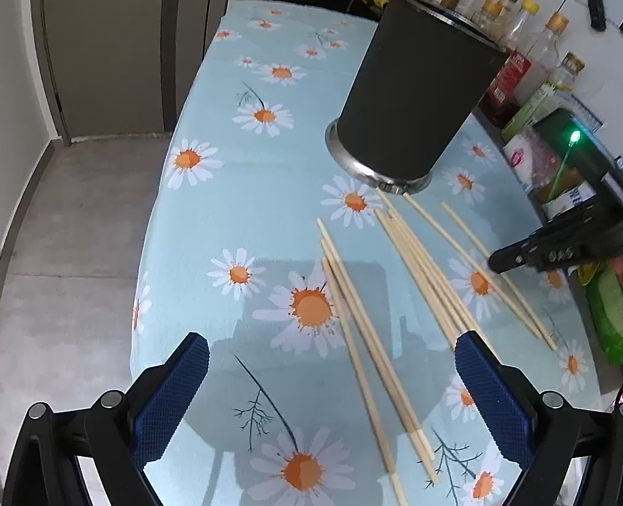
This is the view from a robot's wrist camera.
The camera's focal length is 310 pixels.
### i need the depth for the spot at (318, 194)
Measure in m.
I'd estimate 0.254m.

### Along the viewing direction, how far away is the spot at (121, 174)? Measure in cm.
It's roughly 124.8cm from the lens.

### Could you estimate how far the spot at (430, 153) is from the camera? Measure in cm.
Approximately 25.0cm.

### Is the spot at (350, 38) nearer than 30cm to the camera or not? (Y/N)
N

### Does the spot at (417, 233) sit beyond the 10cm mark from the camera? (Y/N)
Y

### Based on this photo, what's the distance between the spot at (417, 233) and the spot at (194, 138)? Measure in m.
Close to 0.219m.

